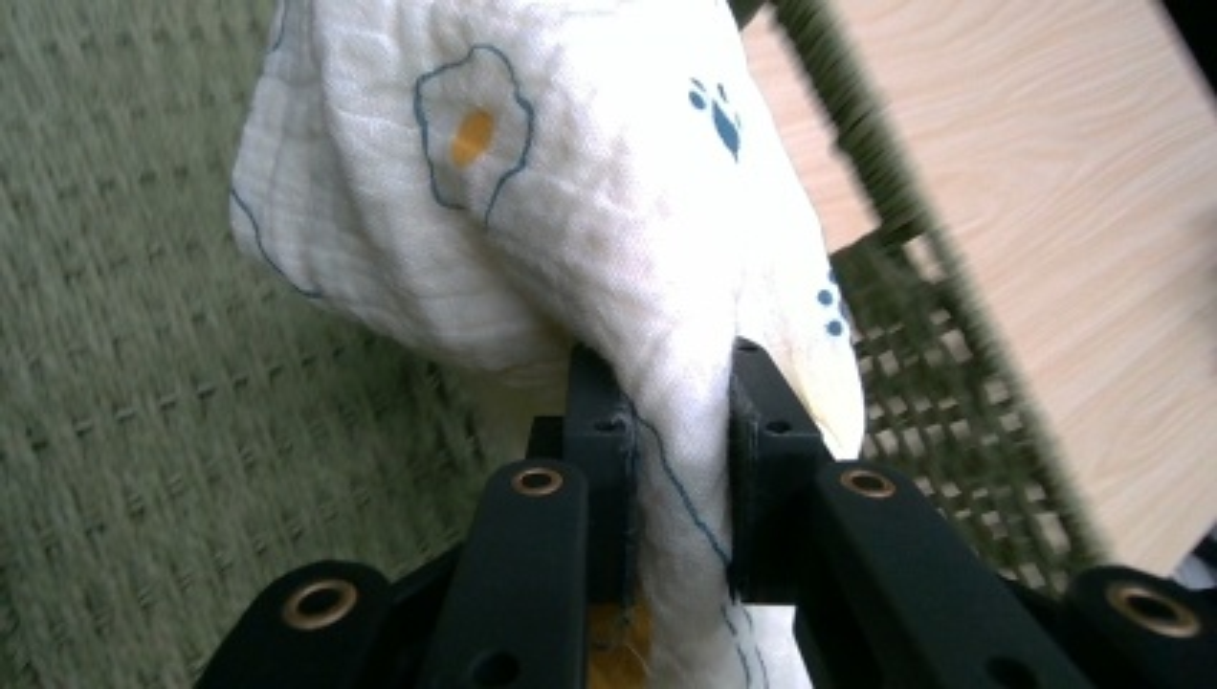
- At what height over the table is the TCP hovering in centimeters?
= 12.9
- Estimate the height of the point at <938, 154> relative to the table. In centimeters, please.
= 0.0
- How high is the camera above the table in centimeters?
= 22.9
